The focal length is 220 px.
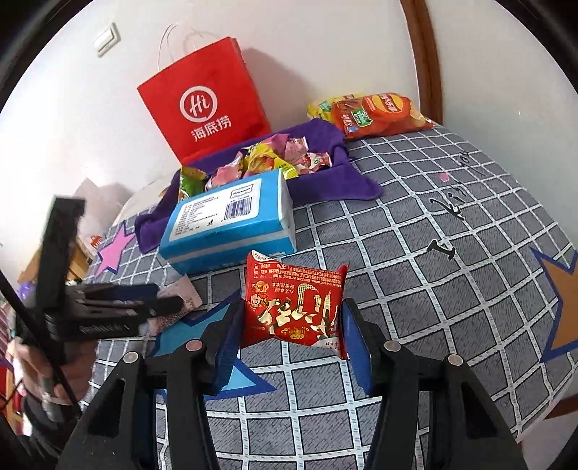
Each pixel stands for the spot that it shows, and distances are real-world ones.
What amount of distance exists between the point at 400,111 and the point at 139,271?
1.788 feet

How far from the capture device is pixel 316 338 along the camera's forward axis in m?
0.101

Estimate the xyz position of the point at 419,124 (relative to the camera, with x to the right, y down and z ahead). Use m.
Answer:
(0.243, -0.235, 0.335)

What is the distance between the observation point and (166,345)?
19.4cm

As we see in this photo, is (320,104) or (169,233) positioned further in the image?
(320,104)

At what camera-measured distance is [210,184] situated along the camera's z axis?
29.9cm

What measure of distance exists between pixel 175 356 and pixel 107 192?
772mm

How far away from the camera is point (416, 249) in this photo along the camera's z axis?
0.635 ft

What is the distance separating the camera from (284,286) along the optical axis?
0.355 feet

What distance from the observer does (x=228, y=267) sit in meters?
0.244

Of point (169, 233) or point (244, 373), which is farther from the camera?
point (169, 233)

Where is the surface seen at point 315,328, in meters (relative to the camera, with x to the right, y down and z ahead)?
(0.010, 0.040, 0.102)

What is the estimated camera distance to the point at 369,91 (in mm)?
475

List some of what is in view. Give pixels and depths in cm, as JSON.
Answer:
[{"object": "red paper bag", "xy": [206, 104], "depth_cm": 36.4}, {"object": "grey checked cloth", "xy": [415, 260], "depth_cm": 18.7}, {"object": "red snack packet", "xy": [295, 301], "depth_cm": 10.5}, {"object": "purple towel", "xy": [324, 173], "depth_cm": 26.1}, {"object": "orange chip bag", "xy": [375, 113], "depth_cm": 34.2}]

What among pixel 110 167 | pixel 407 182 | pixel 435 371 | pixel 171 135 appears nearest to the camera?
pixel 435 371

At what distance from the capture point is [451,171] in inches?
9.85

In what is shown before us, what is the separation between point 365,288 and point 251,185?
0.159 meters

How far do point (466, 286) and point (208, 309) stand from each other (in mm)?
254
